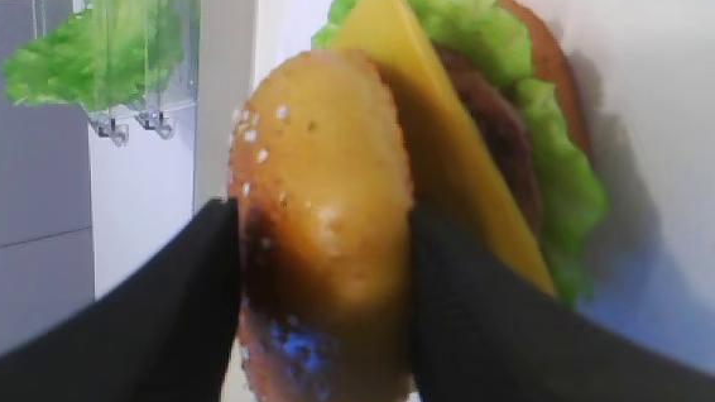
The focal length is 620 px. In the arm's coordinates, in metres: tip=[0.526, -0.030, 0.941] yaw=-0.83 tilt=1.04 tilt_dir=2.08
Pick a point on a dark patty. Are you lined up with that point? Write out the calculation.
Dark patty: pixel (503, 128)
Spot straight below the gripper: (317, 264)
Gap right in the image ≈ 0.004 m
Gap up in the image ≈ 0.024 m
Image right, in the arm's axes = (cos(yaw), sin(yaw)) = (cos(-0.83), sin(-0.83)) = (0.675, -0.738)
Image up, in the arm's axes = (-sin(yaw), cos(yaw)) = (0.738, 0.675)
Move = gap right * image right + gap up * image up = 0.004 * (0.675, -0.738) + 0.024 * (0.738, 0.675) = (0.020, 0.013) m
New position = tip + move = (0.526, -0.030) + (0.020, 0.013) = (0.546, -0.017) m
Distance to move = sqrt(0.020^2 + 0.013^2) = 0.024 m
Lined up (within 0.02 m)? 0.024 >= 0.02, so no
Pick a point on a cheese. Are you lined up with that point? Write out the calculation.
Cheese: pixel (455, 172)
Spot straight below the gripper: (317, 264)
Gap right in the image ≈ 0.003 m
Gap up in the image ≈ 0.015 m
Image right, in the arm's axes = (cos(yaw), sin(yaw)) = (cos(-0.83), sin(-0.83)) = (0.675, -0.738)
Image up, in the arm's axes = (-sin(yaw), cos(yaw)) = (0.738, 0.675)
Move = gap right * image right + gap up * image up = 0.003 * (0.675, -0.738) + 0.015 * (0.738, 0.675) = (0.013, 0.008) m
New position = tip + move = (0.526, -0.030) + (0.013, 0.008) = (0.539, -0.022) m
Distance to move = sqrt(0.013^2 + 0.008^2) = 0.015 m
Lined up (within 0.02 m)? 0.015 < 0.02, so yes
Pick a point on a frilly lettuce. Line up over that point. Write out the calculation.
Frilly lettuce: pixel (457, 12)
Spot straight below the gripper: (317, 264)
Gap right in the image ≈ -0.019 m, ignoring height (the point only appears right of the landing spot because of the viewpoint)
Gap up in the image ≈ 0.049 m
Image right, in the arm's axes = (cos(yaw), sin(yaw)) = (cos(-0.83), sin(-0.83)) = (0.675, -0.738)
Image up, in the arm's axes = (-sin(yaw), cos(yaw)) = (0.738, 0.675)
Move = gap right * image right + gap up * image up = -0.019 * (0.675, -0.738) + 0.049 * (0.738, 0.675) = (0.023, 0.047) m
New position = tip + move = (0.526, -0.030) + (0.023, 0.047) = (0.549, 0.017) m
Distance to move = sqrt(0.023^2 + 0.047^2) = 0.052 m
Lined up before moving (within 0.02 m)? 0.052 >= 0.02, so no
